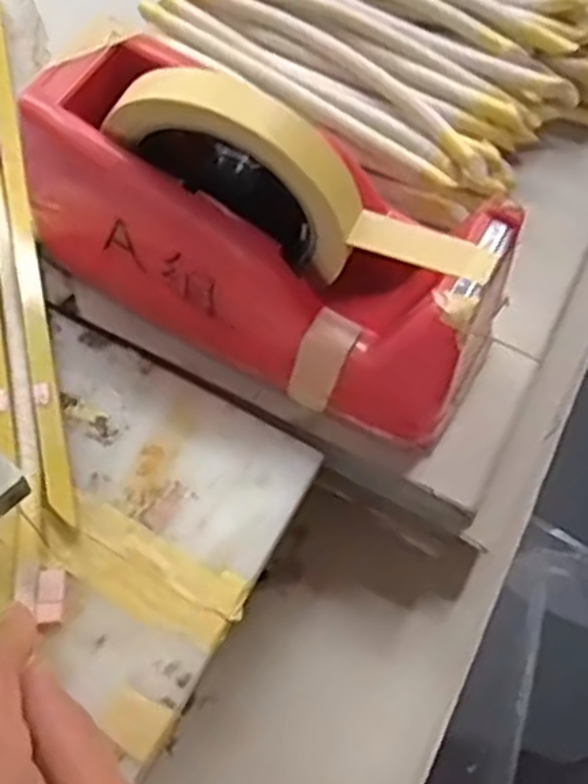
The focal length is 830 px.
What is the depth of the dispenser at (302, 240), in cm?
32.5
